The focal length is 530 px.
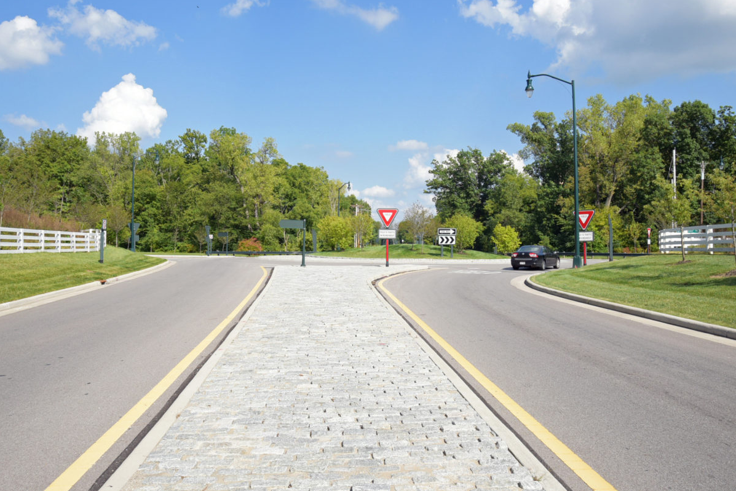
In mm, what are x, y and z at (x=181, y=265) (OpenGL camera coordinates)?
(-11402, -1203, -33220)

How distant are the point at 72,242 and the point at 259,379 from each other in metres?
33.6

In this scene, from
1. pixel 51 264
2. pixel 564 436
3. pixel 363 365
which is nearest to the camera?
pixel 564 436

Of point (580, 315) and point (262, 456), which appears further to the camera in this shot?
point (580, 315)

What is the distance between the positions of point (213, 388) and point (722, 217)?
144 ft

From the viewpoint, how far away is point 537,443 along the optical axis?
422 cm

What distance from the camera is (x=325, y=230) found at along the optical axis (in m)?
77.2

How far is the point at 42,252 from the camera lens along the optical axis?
28.5 metres

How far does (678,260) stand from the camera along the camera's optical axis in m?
20.6

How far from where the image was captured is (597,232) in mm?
57935

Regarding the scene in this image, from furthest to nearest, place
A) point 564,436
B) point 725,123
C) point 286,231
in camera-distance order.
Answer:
1. point 286,231
2. point 725,123
3. point 564,436

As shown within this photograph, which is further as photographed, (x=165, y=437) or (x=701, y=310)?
(x=701, y=310)

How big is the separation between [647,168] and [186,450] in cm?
6672

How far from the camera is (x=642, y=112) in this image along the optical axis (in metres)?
62.6

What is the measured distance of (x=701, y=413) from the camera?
4.89 meters

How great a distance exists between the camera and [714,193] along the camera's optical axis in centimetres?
5067

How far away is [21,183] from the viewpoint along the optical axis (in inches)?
1992

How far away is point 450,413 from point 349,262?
32304 millimetres

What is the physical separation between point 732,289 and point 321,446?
1328 cm

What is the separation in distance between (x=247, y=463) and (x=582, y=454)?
8.16 feet

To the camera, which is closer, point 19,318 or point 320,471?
point 320,471

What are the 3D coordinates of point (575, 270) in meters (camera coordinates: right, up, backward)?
(9.20, -1.12, -23.24)

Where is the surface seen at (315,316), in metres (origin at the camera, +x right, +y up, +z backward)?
(-1.06, -1.46, -10.99)
